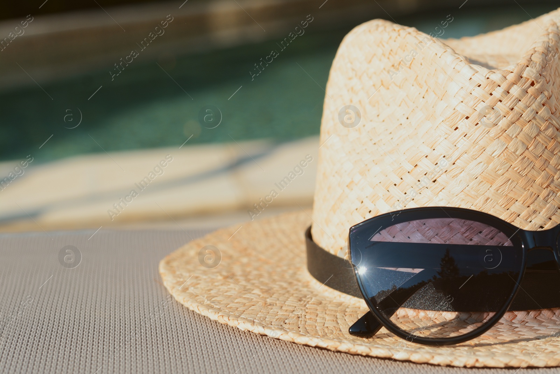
From where the picture was taken, the sunglasses temple arm located at x=365, y=326 is about 28.5 centimeters away.
The dark sunglass lens located at x=438, y=273 and the sunglasses nose bridge located at x=540, y=239 sit about 3.8 centimeters from each other.
The dark sunglass lens appears at a camera distance of 28.4 centimeters.
The sunglasses nose bridge appears at a camera distance of 27.9 centimeters.
Relative to the camera, the point at x=370, y=117 sits at a depth of 32.8 centimeters.
